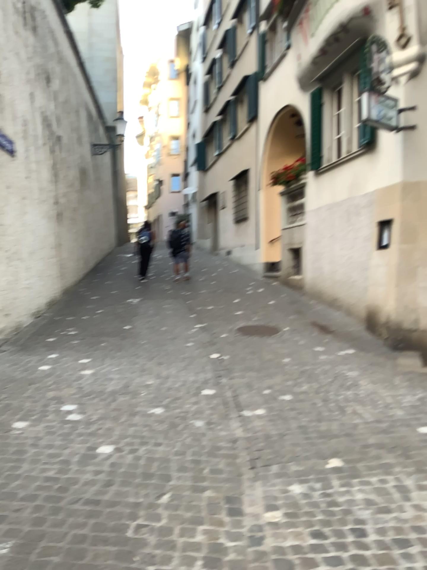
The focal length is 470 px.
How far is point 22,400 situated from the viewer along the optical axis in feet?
13.1

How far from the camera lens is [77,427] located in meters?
3.51

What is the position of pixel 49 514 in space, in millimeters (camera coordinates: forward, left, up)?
(2361, 821, -1181)

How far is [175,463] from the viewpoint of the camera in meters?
3.03

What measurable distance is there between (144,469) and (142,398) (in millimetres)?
1436

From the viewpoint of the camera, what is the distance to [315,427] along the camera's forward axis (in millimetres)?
3697

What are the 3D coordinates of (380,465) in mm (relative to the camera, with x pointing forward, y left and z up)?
(3023, -1077, -1197)

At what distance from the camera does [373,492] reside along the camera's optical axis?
2684 millimetres

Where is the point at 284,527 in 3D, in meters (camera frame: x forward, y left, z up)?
(2.35, -0.36, -1.24)

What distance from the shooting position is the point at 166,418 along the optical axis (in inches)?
152

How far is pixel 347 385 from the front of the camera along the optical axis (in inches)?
191

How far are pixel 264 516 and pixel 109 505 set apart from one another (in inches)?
32.2

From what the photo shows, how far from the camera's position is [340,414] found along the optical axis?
13.1 ft

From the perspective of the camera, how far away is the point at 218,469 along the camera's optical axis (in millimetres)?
2961
